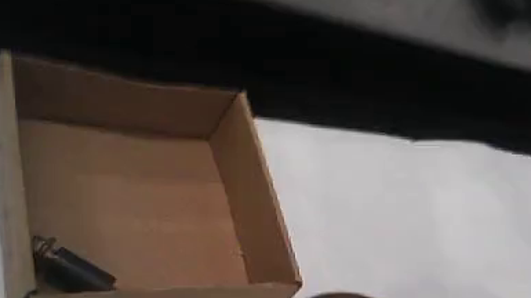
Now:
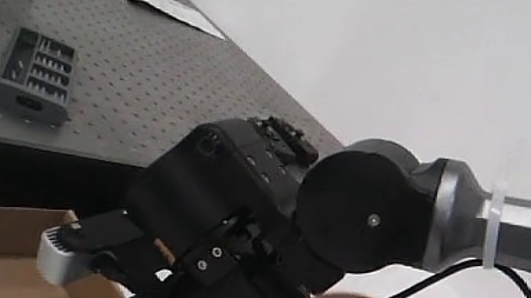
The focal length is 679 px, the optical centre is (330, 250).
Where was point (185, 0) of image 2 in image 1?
out of view
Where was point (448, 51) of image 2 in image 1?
out of view
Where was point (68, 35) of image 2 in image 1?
out of view
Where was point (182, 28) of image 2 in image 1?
out of view
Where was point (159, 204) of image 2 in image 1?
moved
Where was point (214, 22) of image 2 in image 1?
out of view
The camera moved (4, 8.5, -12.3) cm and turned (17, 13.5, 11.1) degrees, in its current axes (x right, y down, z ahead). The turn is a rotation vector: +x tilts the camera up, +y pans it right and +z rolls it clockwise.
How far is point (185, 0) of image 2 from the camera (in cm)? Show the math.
Same point in image 1: out of view, so can't triangulate
Estimated depth ≈ 142.6 cm
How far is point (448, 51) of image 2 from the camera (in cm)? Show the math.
Same point in image 1: out of view, so can't triangulate
Estimated depth ≈ 100.1 cm
